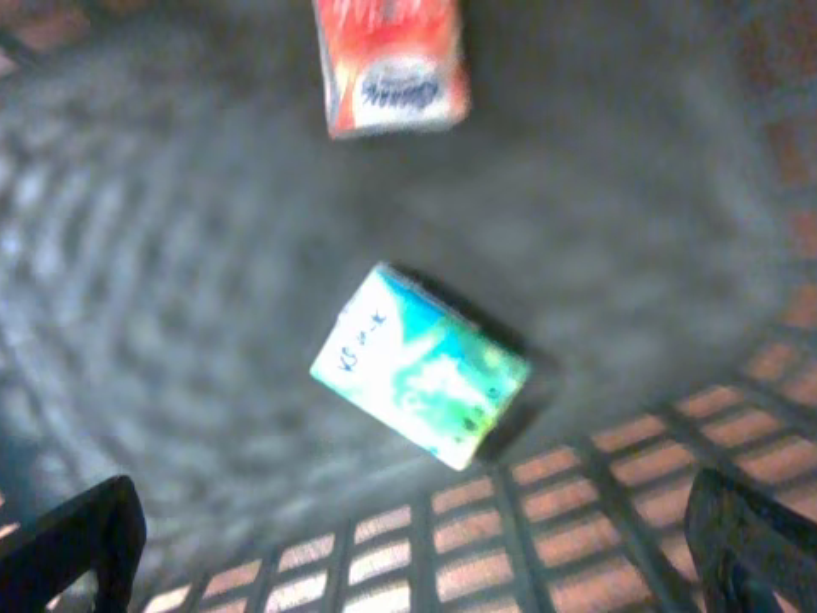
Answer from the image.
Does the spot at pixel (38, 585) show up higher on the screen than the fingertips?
no

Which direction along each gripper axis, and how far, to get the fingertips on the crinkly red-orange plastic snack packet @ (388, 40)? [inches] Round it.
0 left, 3 up and 6 forward

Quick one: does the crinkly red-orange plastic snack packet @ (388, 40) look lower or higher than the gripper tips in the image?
higher

